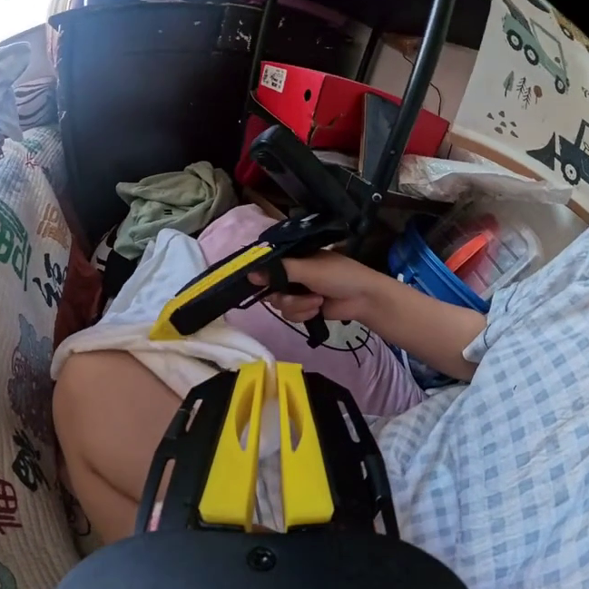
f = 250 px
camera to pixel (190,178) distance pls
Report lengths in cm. Maybe 77.7 cm.
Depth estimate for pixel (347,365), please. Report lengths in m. It's about 0.467 m away.
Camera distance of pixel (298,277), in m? It's about 0.198 m away.
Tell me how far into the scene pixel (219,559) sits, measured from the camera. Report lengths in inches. I'd say 1.2 in.
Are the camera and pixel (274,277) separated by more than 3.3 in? yes
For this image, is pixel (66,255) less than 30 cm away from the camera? no
